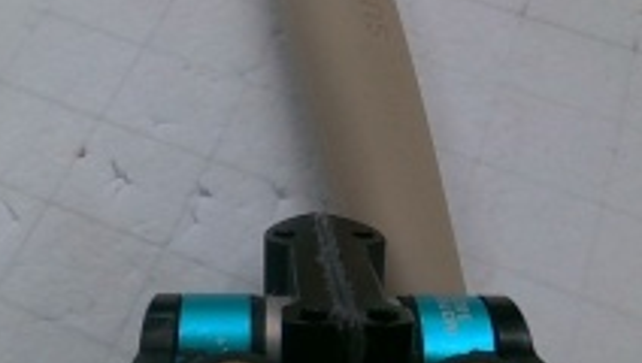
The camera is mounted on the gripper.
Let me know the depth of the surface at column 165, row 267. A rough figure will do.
0.11m.

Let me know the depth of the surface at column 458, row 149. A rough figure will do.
0.13m.

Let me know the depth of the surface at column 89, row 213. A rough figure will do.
0.12m.

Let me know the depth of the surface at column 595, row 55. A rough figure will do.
0.15m.

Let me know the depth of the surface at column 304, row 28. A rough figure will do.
0.11m.

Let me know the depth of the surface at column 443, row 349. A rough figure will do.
0.07m.

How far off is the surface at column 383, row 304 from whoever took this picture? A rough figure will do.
0.08m.

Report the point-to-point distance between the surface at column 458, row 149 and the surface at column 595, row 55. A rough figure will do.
0.04m.

